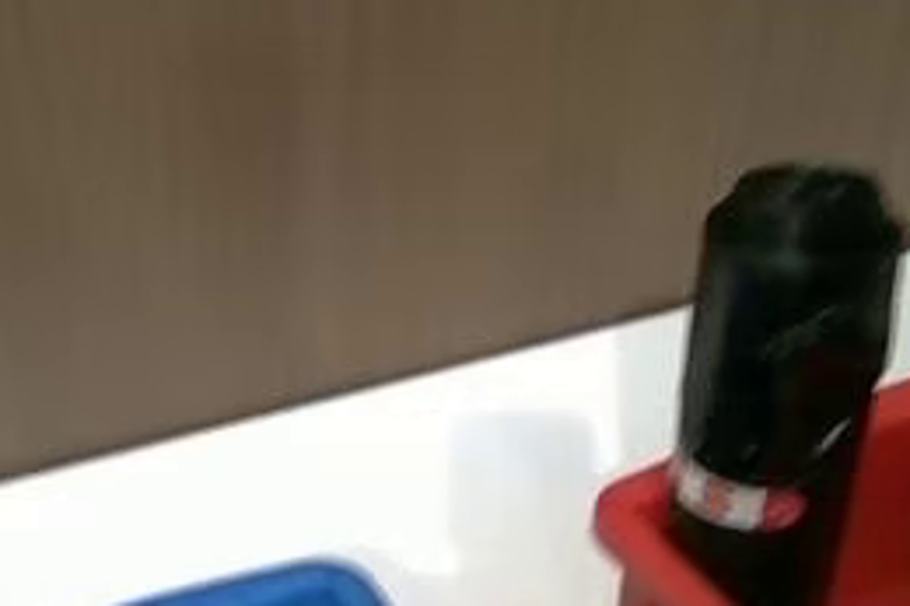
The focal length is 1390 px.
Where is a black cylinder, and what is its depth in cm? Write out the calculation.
Pixel: (803, 243)
Edges: (684, 396), (865, 421)
Size in pixels = sqrt((865 - 684)^2 + (421 - 396)^2) = 183 px
Actual size ≈ 3.7 cm
Depth = focal length * actual size / size in pixels = 1390 * 3.7 / 183 = 28.1 cm
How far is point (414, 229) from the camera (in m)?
0.486
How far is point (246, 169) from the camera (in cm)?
44.8
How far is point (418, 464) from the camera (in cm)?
47.8
